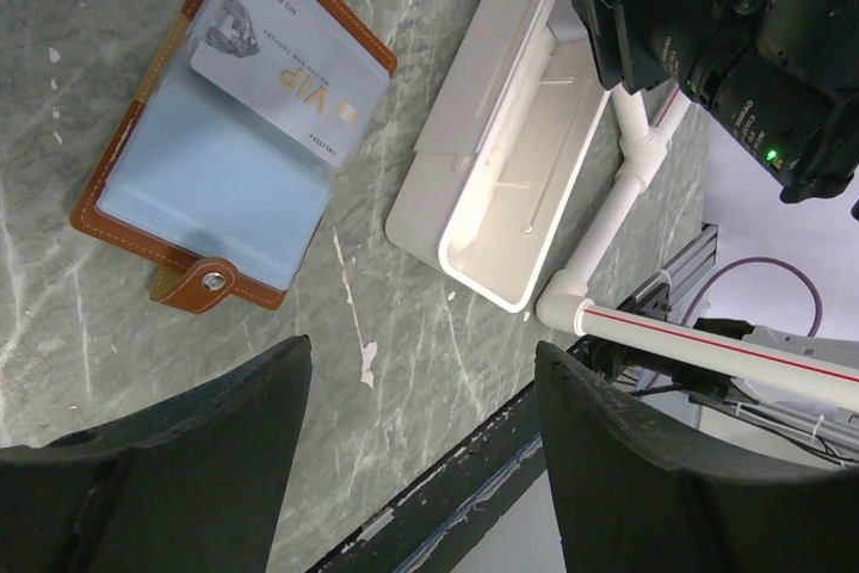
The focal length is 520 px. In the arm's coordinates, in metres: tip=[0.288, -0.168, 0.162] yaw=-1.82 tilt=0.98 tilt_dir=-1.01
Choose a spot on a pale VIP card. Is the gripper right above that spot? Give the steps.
Pale VIP card: at (277, 54)
Where the gripper would land: (233, 280)
Offset right in the picture: about 0.031 m
Offset up in the picture: about 0.101 m
Picture right, in the arm's axes = (cos(yaw), sin(yaw)) = (cos(-1.82), sin(-1.82)) = (-0.247, -0.969)
Picture up, in the arm's axes = (-sin(yaw), cos(yaw)) = (0.969, -0.247)
Move = offset right * picture right + offset up * picture up = 0.031 * (-0.247, -0.969) + 0.101 * (0.969, -0.247) = (0.090, -0.055) m
New position = tip + move = (0.288, -0.168) + (0.090, -0.055) = (0.378, -0.223) m
Distance to move = sqrt(0.090^2 + (-0.055)^2) = 0.105 m
Lined up (within 0.02 m)? 0.105 >= 0.02, so no
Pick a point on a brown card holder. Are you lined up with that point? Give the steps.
Brown card holder: at (196, 281)
Where the gripper would land: (233, 280)
Offset right in the picture: about -0.016 m
Offset up in the picture: about 0.001 m
Picture right, in the arm's axes = (cos(yaw), sin(yaw)) = (cos(-1.82), sin(-1.82)) = (-0.247, -0.969)
Picture up, in the arm's axes = (-sin(yaw), cos(yaw)) = (0.969, -0.247)
Move = offset right * picture right + offset up * picture up = -0.016 * (-0.247, -0.969) + 0.001 * (0.969, -0.247) = (0.005, 0.015) m
New position = tip + move = (0.288, -0.168) + (0.005, 0.015) = (0.293, -0.153) m
Distance to move = sqrt(0.005^2 + 0.015^2) = 0.016 m
Lined up (within 0.02 m)? 0.016 < 0.02, so yes
